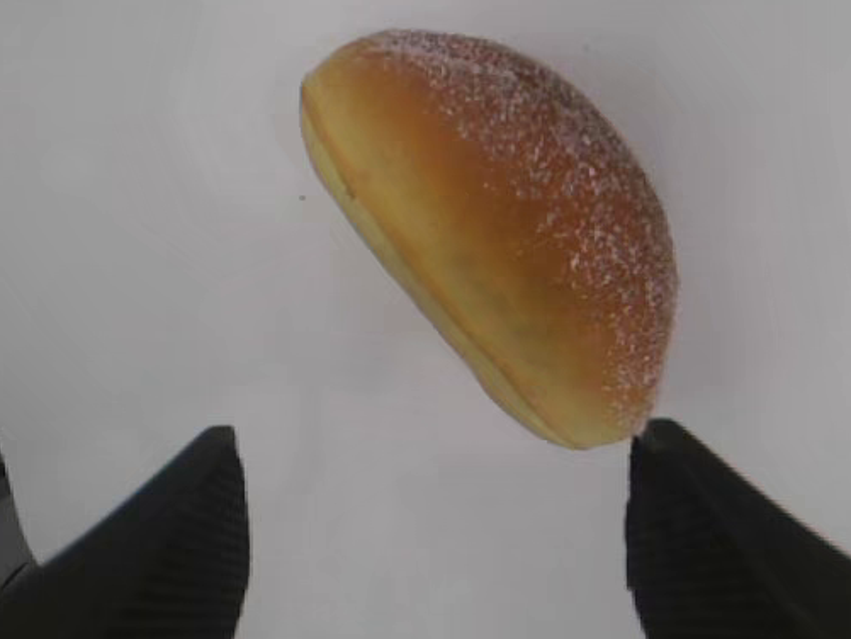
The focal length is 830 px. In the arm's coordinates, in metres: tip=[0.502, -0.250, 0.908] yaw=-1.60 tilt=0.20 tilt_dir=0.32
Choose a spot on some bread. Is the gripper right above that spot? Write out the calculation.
Bread: at (507, 221)
Where the gripper would land: (448, 318)
Offset right in the image ≈ 0.012 m
Offset up in the image ≈ 0.023 m
Image right, in the arm's axes = (cos(yaw), sin(yaw)) = (cos(-1.60), sin(-1.60)) = (-0.029, -1.000)
Image up, in the arm's axes = (-sin(yaw), cos(yaw)) = (1.000, -0.029)
Move = offset right × image right + offset up × image up = 0.012 × (-0.029, -1.000) + 0.023 × (1.000, -0.029) = (0.023, -0.013) m
Target = tip + move = (0.502, -0.250) + (0.023, -0.013) = (0.525, -0.263) m
Distance to move = √(0.023² + (-0.013)²) = 0.026 m
Lined up (within 0.02 m)? 0.026 ≥ 0.02, so no
